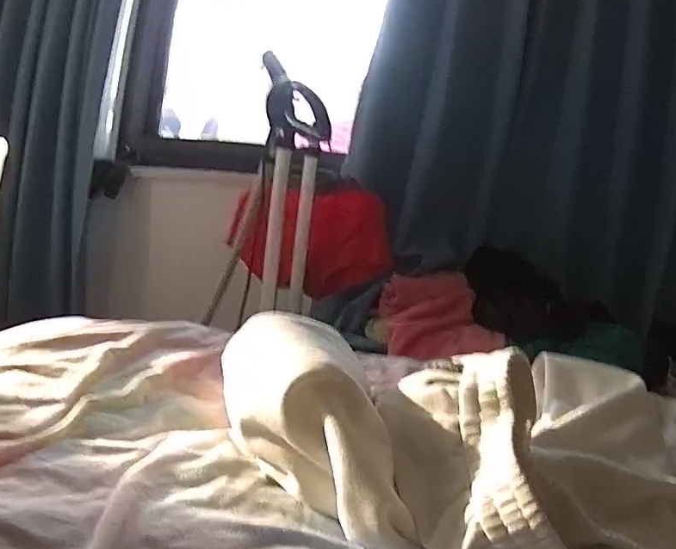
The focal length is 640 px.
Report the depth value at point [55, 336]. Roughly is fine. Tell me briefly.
In camera coordinates, point [55, 336] has a depth of 0.7 meters.
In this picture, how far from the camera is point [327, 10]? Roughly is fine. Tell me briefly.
The range from the camera to point [327, 10] is 1.9 meters.
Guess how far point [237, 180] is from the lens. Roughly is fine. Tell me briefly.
From where the picture was taken, point [237, 180] is about 2.0 meters away.
